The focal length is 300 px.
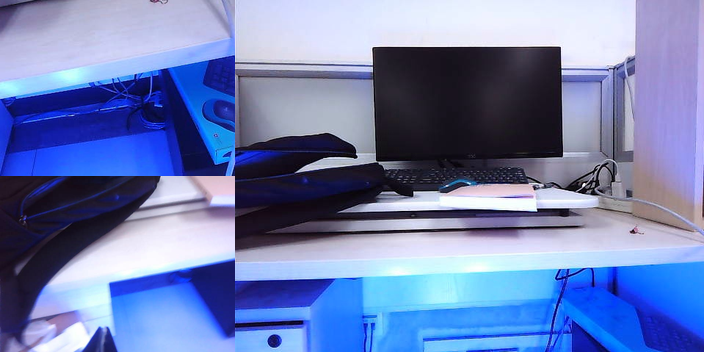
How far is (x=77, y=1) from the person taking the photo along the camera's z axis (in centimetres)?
40.7

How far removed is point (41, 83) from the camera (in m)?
0.32

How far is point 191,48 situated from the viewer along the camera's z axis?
12.22 inches

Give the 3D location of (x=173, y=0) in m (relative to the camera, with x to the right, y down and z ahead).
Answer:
(0.069, -0.109, 0.374)

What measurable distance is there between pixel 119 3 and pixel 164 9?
0.205 feet

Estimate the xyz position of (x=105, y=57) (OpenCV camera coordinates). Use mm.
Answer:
(-13, -33, 324)

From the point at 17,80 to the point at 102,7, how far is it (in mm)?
145

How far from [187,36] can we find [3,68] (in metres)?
0.21

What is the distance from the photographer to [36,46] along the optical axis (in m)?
0.36

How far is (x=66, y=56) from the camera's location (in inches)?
13.22

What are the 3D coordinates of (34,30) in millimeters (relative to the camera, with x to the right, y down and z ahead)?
(-105, -73, 380)

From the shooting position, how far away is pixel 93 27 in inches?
14.30

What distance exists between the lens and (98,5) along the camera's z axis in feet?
1.29

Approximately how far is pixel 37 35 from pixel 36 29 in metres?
0.01

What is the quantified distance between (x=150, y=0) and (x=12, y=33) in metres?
0.18

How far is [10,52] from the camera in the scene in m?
0.36

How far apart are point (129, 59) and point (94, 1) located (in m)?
0.13

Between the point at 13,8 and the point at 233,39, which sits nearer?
the point at 233,39

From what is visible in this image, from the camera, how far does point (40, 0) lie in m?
0.42
